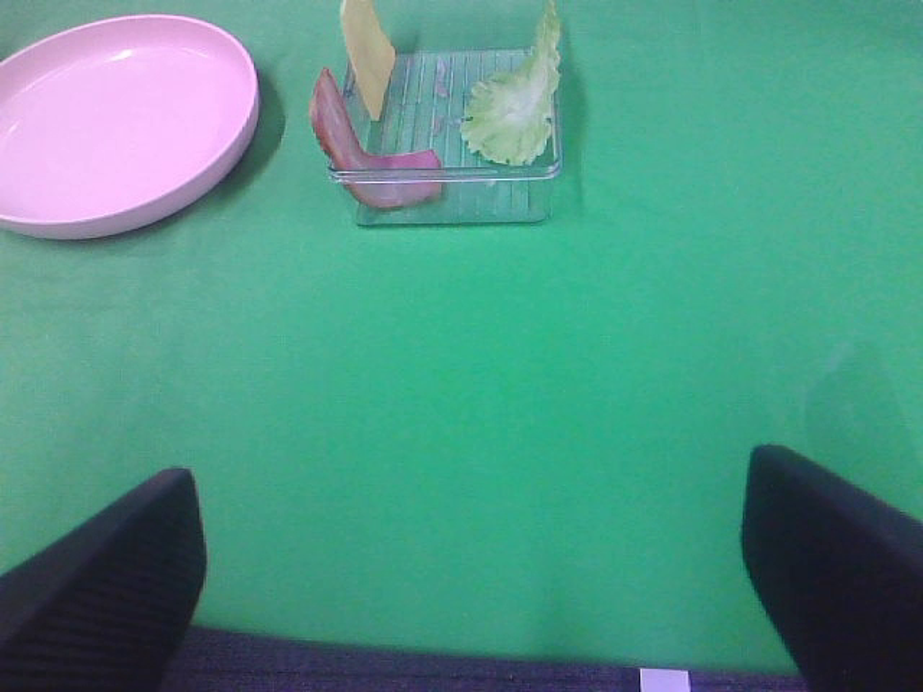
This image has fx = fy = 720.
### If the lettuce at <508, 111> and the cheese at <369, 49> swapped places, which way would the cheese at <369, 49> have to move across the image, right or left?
right

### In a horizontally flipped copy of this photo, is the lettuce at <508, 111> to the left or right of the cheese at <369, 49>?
left

